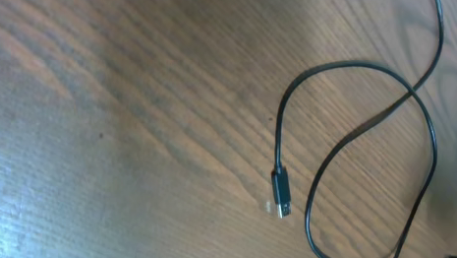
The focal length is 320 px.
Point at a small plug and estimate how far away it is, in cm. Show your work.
Pixel: (278, 174)
Edges: (279, 170), (284, 216)
Apparent size = √((284 - 279)² + (216 - 170)²) = 46 px
Physical size ≈ 4.4 cm
Depth = focal length × physical size / apparent size = 320 × 4.4 / 46 = 30.6 cm
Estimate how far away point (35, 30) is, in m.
0.185
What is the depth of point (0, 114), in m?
0.183
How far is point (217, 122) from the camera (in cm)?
25.0
